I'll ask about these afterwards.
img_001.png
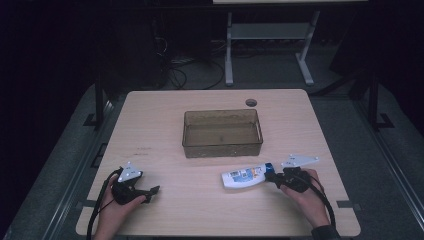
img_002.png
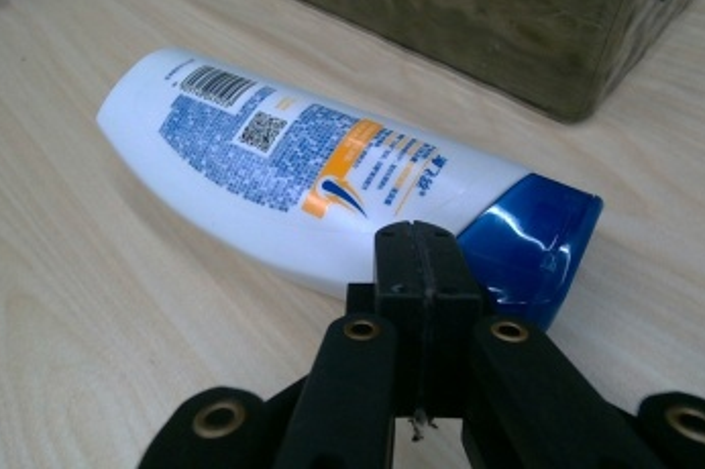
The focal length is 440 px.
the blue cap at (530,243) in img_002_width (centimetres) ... 2.3
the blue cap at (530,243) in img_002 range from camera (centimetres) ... 9.1
